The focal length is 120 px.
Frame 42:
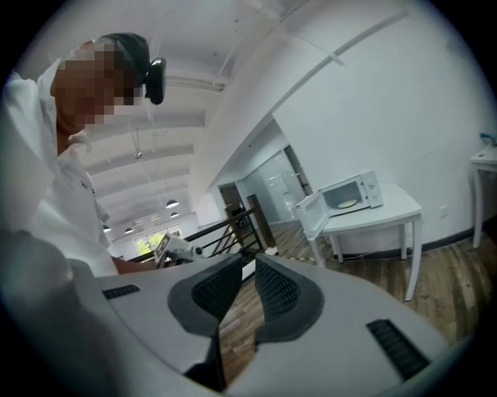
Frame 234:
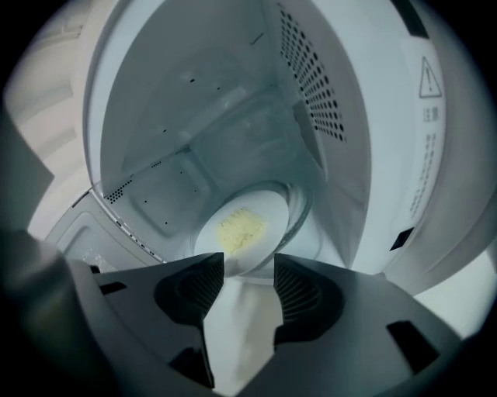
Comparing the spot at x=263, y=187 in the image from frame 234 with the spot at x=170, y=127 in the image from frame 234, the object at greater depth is the spot at x=263, y=187 in the image from frame 234.
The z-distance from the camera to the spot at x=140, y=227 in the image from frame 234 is 0.17 metres.
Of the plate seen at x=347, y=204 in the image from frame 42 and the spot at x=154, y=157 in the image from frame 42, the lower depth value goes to the plate seen at x=347, y=204 in the image from frame 42.
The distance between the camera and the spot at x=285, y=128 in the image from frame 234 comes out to 0.24 metres.
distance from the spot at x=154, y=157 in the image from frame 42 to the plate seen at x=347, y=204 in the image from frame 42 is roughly 4.60 metres
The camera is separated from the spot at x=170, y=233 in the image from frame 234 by 0.23 metres.
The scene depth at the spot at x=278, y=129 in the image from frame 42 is 3.25 metres.
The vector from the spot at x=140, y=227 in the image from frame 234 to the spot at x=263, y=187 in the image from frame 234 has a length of 0.27 metres.
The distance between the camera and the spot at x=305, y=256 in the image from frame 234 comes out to 0.11 metres.
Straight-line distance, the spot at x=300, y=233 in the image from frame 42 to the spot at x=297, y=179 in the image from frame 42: 1.73 metres.
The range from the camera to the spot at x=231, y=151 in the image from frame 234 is 0.32 metres.
